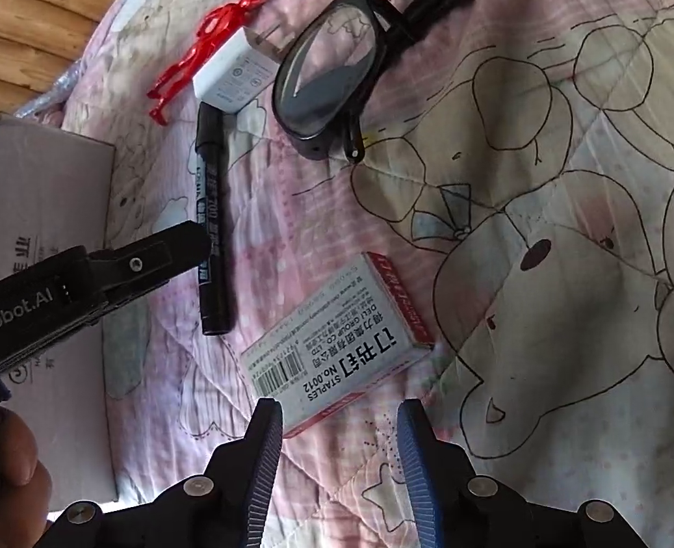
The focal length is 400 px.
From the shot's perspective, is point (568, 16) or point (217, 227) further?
point (217, 227)

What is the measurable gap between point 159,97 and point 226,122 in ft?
0.342

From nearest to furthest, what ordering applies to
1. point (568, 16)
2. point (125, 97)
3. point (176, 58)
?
point (568, 16) → point (176, 58) → point (125, 97)

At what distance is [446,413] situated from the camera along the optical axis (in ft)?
0.396

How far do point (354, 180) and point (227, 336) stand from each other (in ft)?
0.307

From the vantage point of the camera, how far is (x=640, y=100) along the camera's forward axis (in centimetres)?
9.4

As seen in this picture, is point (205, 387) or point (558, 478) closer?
point (558, 478)

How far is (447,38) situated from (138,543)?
189mm

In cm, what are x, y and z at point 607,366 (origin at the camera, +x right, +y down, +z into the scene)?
(7.7, 2.5, 9.3)

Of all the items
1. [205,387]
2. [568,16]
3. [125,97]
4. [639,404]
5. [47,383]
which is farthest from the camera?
[125,97]

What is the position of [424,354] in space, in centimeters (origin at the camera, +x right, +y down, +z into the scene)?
(2.7, 2.5, 12.1)

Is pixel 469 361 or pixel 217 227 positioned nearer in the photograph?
pixel 469 361

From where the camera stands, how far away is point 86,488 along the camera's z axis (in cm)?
22.7

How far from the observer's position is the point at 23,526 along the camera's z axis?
0.286ft

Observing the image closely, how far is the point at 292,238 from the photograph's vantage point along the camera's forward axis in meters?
0.170

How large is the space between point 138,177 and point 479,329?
264 millimetres

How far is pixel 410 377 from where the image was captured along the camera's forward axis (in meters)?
0.130

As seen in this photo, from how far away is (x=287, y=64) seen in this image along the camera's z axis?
0.535 feet

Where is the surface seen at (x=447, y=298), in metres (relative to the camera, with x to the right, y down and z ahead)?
(0.036, 0.008, 0.126)

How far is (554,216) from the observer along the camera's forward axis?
0.109 metres

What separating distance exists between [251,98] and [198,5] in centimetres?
16.8

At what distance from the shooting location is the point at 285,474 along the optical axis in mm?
155

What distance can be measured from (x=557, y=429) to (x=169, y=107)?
0.994ft
